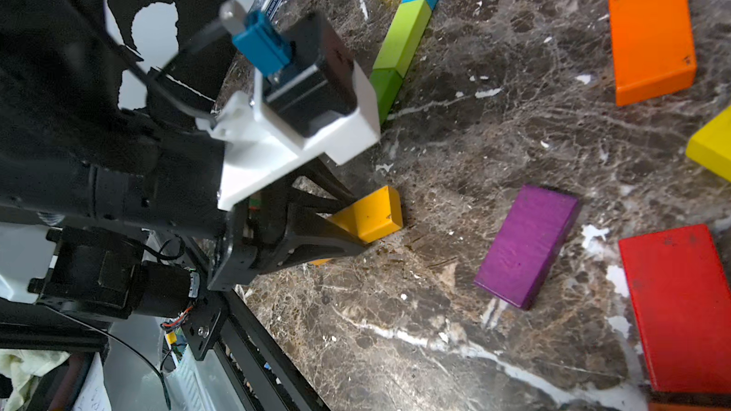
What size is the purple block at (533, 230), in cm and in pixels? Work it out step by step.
Physical size ≈ 5.9 cm
Opposite edges: (500, 297), (553, 191)
Apparent size = √((553 − 500)² + (297 − 191)²) = 119 px
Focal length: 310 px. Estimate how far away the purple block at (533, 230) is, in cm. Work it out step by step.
Depth = focal length × physical size ÷ apparent size = 310 × 5.9 ÷ 119 = 15.4 cm
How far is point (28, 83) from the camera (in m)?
0.09
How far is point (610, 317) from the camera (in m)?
0.15
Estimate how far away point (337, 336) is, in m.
0.25
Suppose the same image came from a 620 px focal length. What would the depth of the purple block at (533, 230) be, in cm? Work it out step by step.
Depth = focal length × physical size ÷ apparent size = 620 × 5.9 ÷ 119 = 30.7 cm
